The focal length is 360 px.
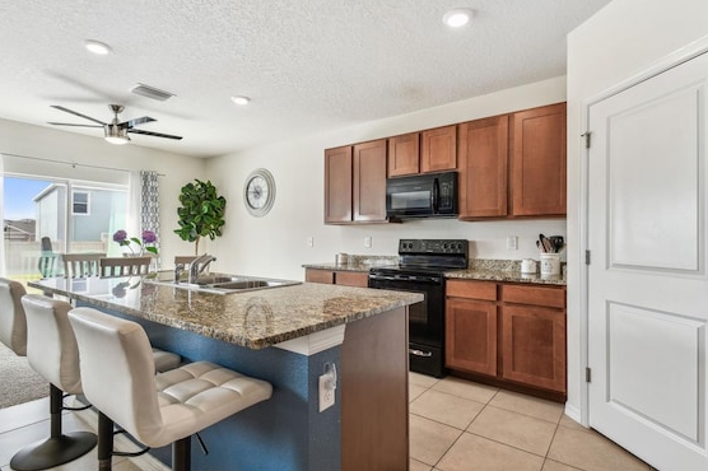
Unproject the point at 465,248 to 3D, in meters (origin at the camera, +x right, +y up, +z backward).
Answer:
(1.07, -0.13, -3.50)

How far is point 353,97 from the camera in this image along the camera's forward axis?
3.57m

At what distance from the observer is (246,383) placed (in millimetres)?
1242

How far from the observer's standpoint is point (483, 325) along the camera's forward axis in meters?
2.90

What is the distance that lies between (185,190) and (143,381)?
5.30 m

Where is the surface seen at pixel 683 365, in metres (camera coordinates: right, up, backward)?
(1.57, -0.62, -1.72)

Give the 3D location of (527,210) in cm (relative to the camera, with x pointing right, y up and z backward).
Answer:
(138, 19, -290)

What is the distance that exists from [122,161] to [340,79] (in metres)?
3.84

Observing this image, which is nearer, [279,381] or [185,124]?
[279,381]

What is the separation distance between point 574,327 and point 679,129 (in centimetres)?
126

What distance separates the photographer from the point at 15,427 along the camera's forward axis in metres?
2.24

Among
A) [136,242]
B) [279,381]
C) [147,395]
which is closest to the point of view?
[147,395]

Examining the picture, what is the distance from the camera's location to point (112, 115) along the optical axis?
4.05 m

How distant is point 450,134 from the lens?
3344mm

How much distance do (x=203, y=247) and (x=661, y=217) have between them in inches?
241

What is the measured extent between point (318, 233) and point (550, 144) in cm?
288

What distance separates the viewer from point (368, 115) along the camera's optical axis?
4.08 meters

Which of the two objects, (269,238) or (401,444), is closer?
(401,444)

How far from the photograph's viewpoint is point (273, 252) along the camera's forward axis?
17.5ft

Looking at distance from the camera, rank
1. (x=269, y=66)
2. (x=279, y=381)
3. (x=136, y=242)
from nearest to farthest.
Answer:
(x=279, y=381) < (x=269, y=66) < (x=136, y=242)

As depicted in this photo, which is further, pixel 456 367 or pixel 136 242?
pixel 136 242

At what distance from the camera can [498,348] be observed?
2.83 m

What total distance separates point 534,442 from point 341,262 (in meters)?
2.65
